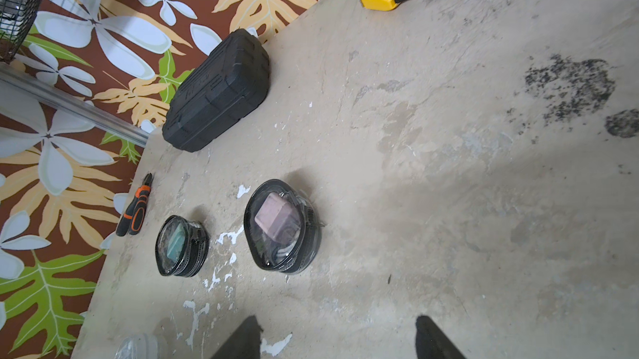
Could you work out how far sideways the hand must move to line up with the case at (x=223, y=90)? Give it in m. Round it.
0.19 metres left
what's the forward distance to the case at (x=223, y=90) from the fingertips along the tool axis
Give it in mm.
Roughly 358 millimetres
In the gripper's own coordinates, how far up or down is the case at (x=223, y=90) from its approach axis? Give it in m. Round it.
0.05 metres up
